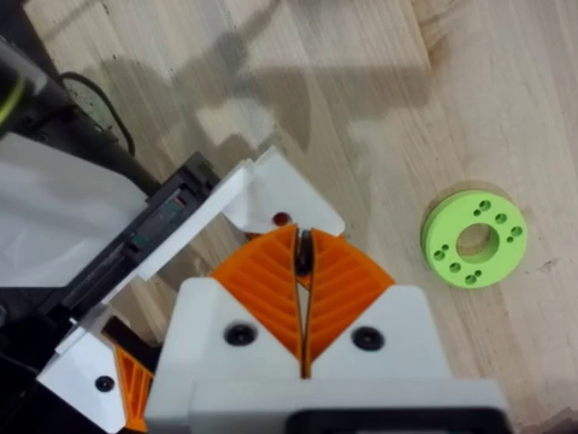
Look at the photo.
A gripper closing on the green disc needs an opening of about 9.0 cm.
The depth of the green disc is 39.2 cm.
